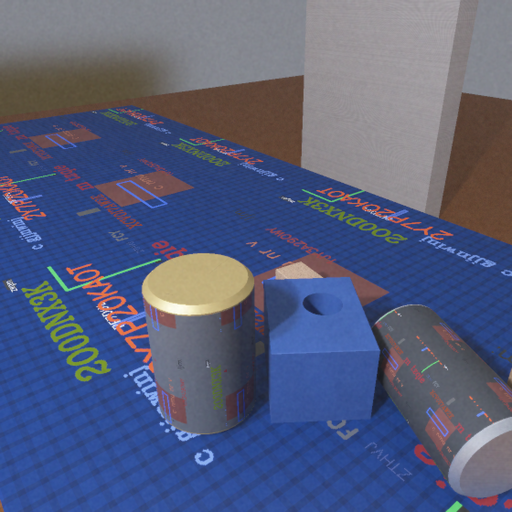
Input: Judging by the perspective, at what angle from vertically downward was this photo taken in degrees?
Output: 61
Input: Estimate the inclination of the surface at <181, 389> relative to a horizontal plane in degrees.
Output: 90
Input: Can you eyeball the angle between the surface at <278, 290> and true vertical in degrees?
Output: 90
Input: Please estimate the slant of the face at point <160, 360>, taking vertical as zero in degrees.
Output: 1
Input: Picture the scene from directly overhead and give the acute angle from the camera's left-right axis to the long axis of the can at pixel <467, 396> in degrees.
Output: 76
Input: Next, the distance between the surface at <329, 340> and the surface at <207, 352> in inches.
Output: 3
